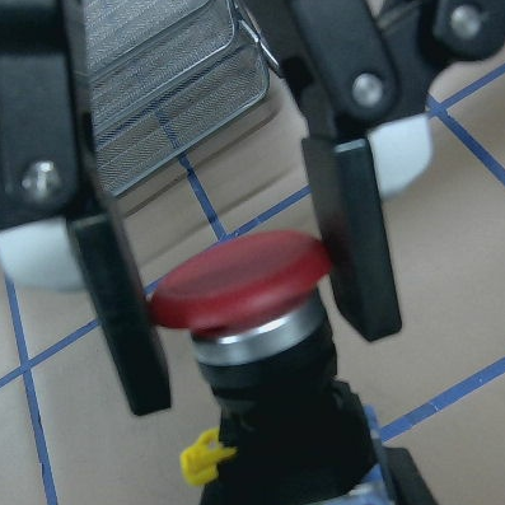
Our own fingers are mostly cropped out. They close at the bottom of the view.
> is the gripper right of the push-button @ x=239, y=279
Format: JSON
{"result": true}
